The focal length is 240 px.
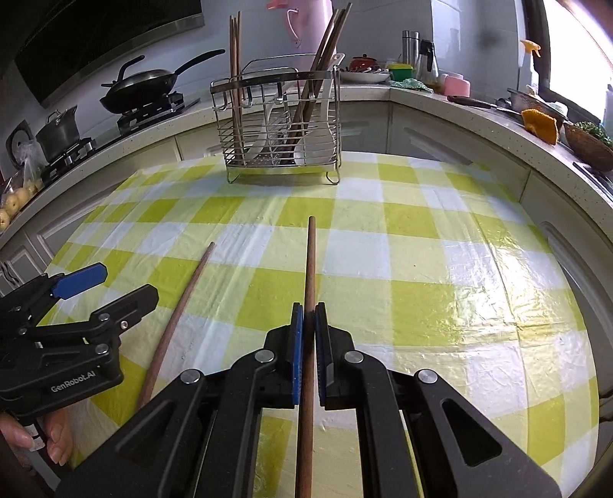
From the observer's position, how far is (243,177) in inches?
13.11

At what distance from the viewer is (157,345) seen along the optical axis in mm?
148

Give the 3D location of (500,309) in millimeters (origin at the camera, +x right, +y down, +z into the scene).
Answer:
(164, 48, 148)

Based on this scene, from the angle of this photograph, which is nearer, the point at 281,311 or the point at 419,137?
the point at 281,311

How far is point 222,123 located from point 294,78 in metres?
0.361

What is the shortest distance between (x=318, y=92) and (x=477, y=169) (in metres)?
0.318

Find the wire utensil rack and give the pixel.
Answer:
[280,126]

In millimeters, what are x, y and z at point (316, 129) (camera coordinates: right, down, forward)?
(10, -158, 273)

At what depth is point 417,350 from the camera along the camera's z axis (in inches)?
5.44

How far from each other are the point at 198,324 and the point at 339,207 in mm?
187

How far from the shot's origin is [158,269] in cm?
20.8

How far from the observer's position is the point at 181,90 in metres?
0.771

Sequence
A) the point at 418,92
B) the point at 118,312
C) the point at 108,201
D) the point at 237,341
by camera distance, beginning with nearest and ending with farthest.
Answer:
1. the point at 118,312
2. the point at 237,341
3. the point at 108,201
4. the point at 418,92

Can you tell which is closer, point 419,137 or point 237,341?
point 237,341

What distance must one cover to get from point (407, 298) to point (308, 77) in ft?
0.753

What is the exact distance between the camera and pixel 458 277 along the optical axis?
0.580 feet

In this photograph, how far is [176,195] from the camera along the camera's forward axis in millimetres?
320

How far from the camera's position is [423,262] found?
0.636 ft
